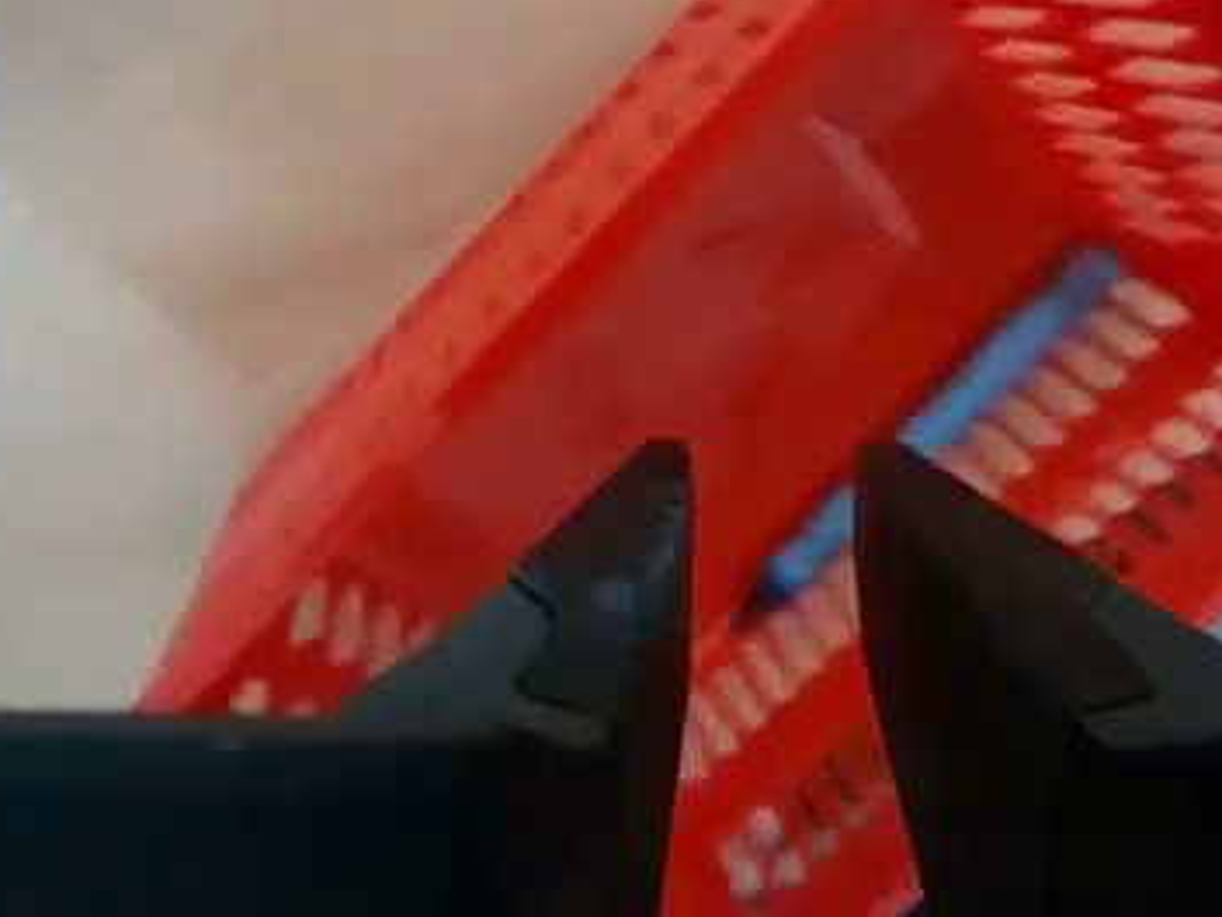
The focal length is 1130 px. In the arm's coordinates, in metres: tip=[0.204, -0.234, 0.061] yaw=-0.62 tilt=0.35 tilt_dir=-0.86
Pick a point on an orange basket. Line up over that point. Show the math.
Orange basket: pixel (977, 85)
Going straight down, the gripper lands at: (590, 242)
Offset right in the image ~ 0.060 m
Offset up in the image ~ 0.021 m
Image right, in the arm's axes = (cos(yaw), sin(yaw)) = (cos(-0.62), sin(-0.62)) = (0.814, -0.581)
Image up, in the arm's axes = (-sin(yaw), cos(yaw)) = (0.581, 0.814)
Move = offset right * image right + offset up * image up = 0.060 * (0.814, -0.581) + 0.021 * (0.581, 0.814) = (0.061, -0.018) m
Target = tip + move = (0.204, -0.234) + (0.061, -0.018) = (0.265, -0.252) m
Distance to move = sqrt(0.061**2 + (-0.018)**2) = 0.064 m
Lined up already (within 0.02 m)? 0.064 >= 0.02, so no
